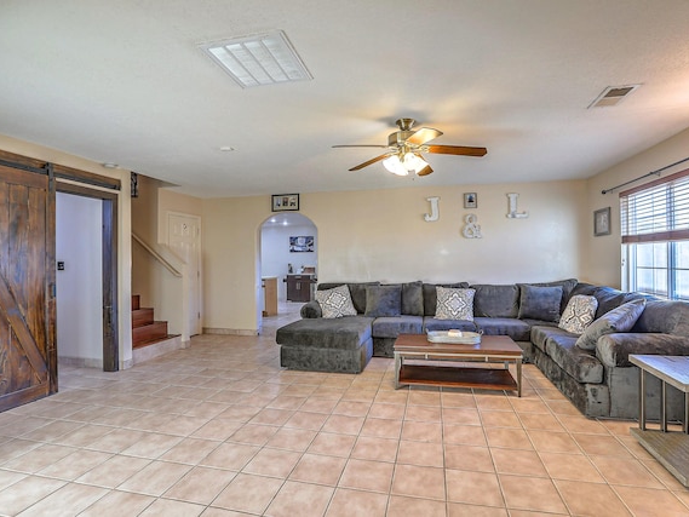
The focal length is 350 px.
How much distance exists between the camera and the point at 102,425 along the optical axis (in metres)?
2.89

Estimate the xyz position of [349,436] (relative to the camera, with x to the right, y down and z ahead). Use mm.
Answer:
(39, 1306, 2590)

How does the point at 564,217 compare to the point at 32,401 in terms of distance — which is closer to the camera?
the point at 32,401

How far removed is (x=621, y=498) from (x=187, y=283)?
18.1 ft

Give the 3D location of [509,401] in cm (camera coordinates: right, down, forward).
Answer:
(151, 130, 317)

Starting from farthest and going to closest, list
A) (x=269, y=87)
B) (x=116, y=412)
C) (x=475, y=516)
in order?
(x=116, y=412), (x=269, y=87), (x=475, y=516)

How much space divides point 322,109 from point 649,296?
11.7 ft

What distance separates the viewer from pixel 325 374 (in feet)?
13.2

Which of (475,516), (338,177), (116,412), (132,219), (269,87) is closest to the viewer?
(475,516)

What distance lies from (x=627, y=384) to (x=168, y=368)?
4.69 metres

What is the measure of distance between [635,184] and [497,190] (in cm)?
173

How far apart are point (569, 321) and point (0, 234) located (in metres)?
5.68

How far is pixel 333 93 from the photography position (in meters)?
2.38

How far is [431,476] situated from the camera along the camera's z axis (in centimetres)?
208

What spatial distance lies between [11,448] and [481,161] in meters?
4.87

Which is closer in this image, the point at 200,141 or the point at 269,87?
the point at 269,87

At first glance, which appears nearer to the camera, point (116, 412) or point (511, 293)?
point (116, 412)

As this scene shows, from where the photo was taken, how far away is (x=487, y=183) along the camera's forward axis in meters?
5.25

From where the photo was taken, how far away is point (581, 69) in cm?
206

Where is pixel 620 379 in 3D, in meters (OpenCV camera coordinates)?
(2.18, 0.96, 2.72)

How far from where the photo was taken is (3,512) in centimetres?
190

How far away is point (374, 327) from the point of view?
4.64m

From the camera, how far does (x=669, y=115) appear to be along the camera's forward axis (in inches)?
108
